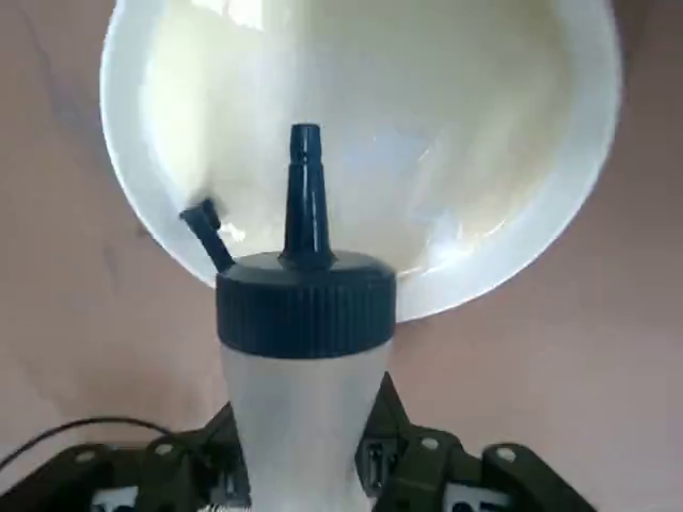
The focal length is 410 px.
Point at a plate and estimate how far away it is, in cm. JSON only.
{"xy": [479, 161], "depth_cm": 17.0}
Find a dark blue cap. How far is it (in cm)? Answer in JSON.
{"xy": [306, 305], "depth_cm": 9.1}
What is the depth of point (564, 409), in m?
0.339
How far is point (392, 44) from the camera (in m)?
0.138
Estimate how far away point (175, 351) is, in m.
0.281
